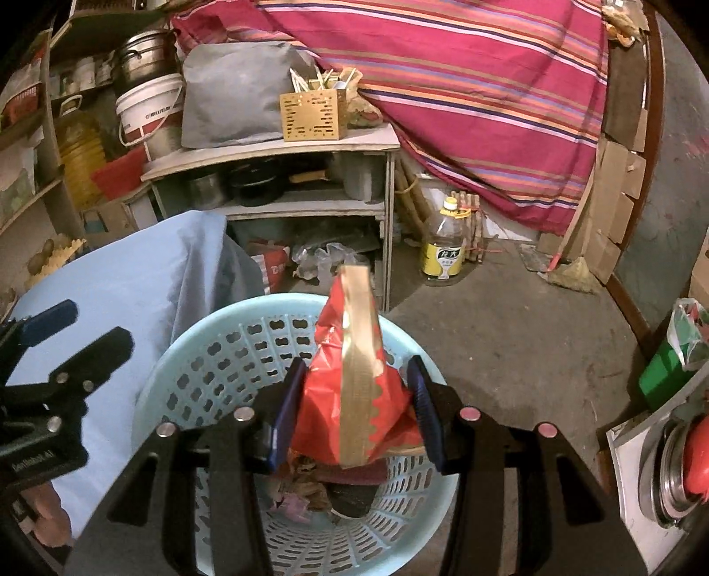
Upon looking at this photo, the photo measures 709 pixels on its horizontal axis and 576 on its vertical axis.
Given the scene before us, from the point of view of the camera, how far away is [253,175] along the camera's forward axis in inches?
28.66

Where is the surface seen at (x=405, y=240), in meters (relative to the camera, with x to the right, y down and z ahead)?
(0.209, -0.212, 1.124)

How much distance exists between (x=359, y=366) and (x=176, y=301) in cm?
29.2

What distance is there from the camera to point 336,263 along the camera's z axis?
909mm

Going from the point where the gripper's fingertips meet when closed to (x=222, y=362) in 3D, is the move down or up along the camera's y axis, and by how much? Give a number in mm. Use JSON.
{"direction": "down", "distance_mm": 36}

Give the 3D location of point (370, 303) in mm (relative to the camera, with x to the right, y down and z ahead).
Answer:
(6, 5, 101)

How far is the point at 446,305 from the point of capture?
94.6cm

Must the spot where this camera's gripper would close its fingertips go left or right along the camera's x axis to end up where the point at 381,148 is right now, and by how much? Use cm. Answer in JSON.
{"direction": "right", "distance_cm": 5.8}

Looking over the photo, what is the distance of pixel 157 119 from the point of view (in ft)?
2.11

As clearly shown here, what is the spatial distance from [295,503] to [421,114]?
1.07 metres

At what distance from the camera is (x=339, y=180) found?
0.80m

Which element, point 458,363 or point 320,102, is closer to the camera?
point 320,102

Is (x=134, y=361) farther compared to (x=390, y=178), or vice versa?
(x=390, y=178)

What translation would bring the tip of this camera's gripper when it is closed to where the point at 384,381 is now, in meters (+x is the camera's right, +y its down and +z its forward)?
(0.009, -0.005, -0.037)

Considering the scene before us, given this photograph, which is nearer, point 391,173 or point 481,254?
point 391,173

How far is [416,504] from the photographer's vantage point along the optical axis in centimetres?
14.5

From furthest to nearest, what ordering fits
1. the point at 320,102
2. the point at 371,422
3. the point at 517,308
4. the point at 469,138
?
the point at 517,308, the point at 469,138, the point at 320,102, the point at 371,422

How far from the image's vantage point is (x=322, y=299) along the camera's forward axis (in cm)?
24.7

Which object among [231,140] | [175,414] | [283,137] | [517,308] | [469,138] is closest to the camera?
[175,414]

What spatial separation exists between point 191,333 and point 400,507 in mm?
237

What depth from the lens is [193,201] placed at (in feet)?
2.59

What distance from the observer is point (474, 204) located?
3.313ft

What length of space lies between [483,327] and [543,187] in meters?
0.69

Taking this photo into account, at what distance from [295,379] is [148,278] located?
35.6 cm

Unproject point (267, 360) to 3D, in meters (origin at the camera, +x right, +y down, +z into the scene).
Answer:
(-0.098, 0.077, 0.285)

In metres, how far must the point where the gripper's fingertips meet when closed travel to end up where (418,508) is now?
0.12

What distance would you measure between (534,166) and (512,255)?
46.4 centimetres
